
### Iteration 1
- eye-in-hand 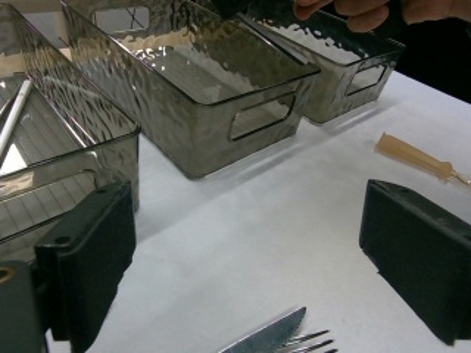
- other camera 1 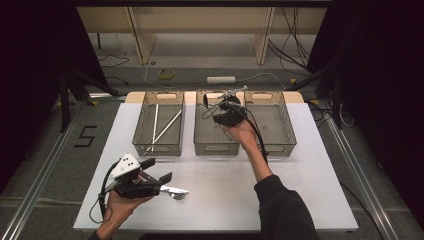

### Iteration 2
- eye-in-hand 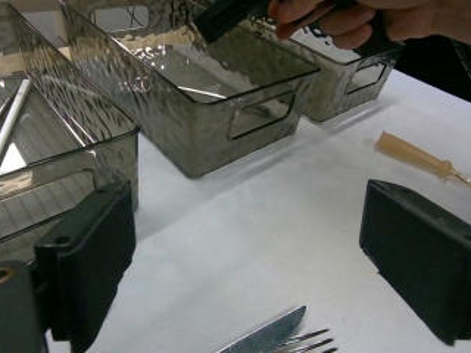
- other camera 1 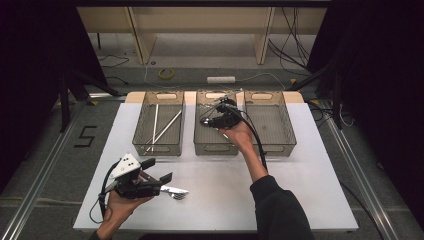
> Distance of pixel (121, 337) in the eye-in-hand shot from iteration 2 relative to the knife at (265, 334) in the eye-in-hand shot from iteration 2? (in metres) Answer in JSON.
{"estimate_m": 0.084}
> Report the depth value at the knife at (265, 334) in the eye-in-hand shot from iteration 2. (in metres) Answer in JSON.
{"estimate_m": 0.190}
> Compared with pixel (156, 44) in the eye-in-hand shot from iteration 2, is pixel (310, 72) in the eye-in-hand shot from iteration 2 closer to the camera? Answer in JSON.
{"estimate": true}
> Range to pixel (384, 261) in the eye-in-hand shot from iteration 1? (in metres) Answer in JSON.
{"estimate_m": 0.091}
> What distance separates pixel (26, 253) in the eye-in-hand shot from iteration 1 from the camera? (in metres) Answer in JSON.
{"estimate_m": 0.189}
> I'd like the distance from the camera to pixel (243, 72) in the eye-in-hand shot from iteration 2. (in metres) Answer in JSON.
{"estimate_m": 0.392}
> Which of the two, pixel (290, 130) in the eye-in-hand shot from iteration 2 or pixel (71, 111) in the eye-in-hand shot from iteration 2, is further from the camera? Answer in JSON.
{"estimate": "pixel (290, 130) in the eye-in-hand shot from iteration 2"}
